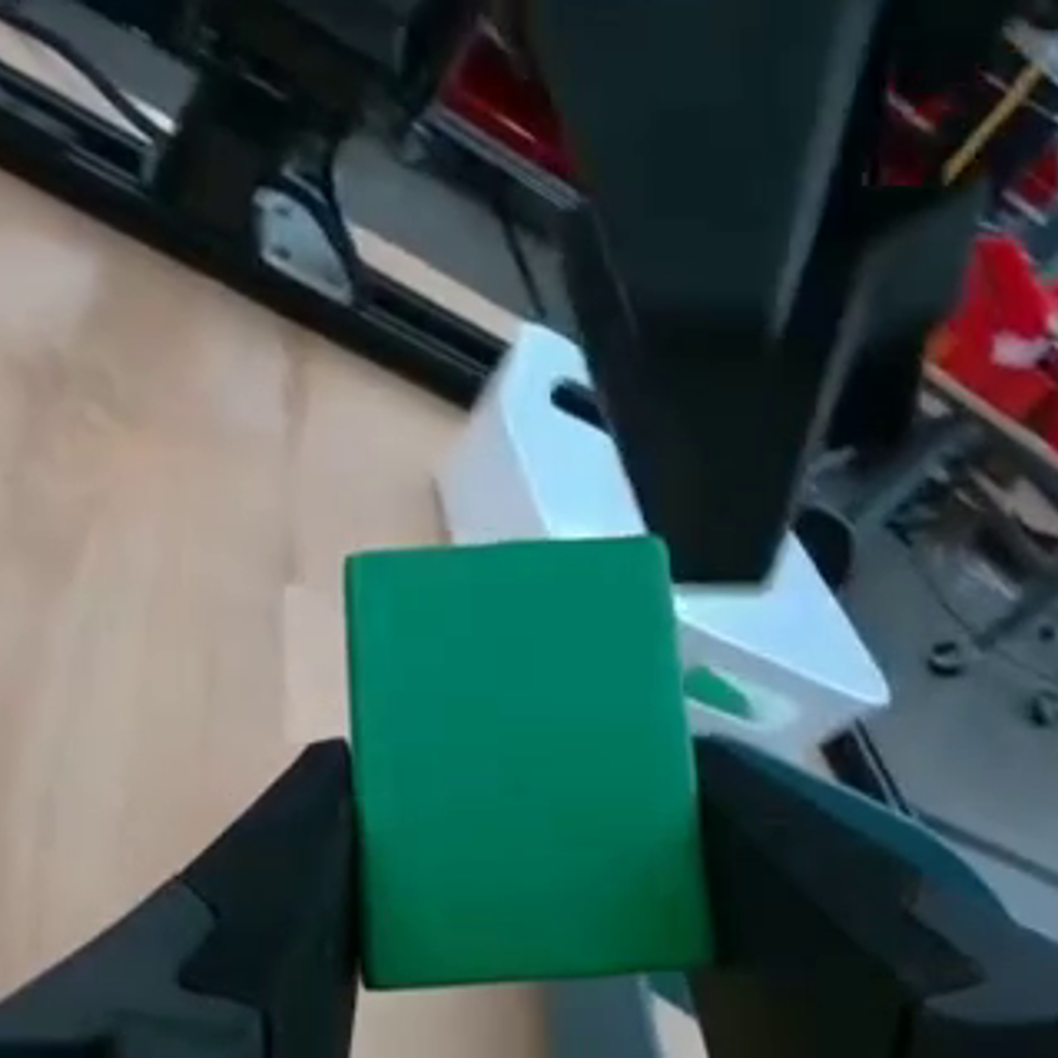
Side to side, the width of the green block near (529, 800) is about 2.8 centimeters.
